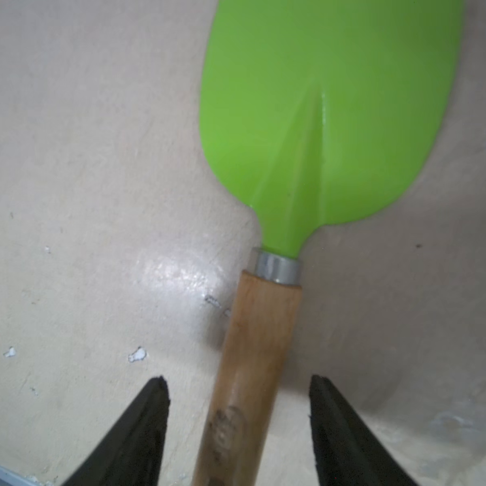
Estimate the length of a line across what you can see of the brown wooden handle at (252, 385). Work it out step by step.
Actual size ≈ 2.0 cm
Opposite edges: (216, 377), (276, 391)
Apparent size = sqrt((276 - 216)^2 + (391 - 377)^2) = 62 px
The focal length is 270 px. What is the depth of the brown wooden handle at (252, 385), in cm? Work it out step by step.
Distance from the camera = focal length * actual size / apparent size = 270 * 2.0 / 62 = 8.7 cm
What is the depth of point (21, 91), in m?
0.118
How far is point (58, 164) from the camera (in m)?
0.121
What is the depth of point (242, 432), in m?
0.089
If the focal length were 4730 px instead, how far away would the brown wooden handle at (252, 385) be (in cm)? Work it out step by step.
Distance from the camera = focal length * actual size / apparent size = 4730 * 2.0 / 62 = 152.6 cm
